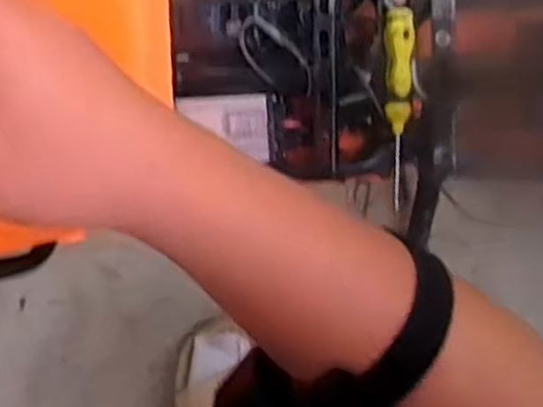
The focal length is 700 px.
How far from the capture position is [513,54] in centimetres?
78.1

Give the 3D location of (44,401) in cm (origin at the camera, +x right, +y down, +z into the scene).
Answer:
(-26.2, 22.9, 94.5)

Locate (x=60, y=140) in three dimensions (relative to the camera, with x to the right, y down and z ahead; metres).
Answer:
(-0.067, -0.022, 0.242)

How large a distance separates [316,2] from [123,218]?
0.512m

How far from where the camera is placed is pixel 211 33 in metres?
0.738

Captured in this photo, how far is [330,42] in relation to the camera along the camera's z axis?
2.340 ft

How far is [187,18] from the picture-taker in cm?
74.1

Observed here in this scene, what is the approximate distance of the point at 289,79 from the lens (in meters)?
0.733

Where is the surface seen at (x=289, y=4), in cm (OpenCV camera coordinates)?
(1.9, -21.2, 73.5)

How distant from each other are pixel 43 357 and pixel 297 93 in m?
0.469

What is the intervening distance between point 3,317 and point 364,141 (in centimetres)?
49.6

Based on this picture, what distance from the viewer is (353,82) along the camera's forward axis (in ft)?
2.342

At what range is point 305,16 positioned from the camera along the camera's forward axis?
2.372ft

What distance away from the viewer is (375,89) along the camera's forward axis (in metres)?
0.718

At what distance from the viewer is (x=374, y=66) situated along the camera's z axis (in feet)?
2.302

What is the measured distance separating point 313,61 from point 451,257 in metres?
0.367
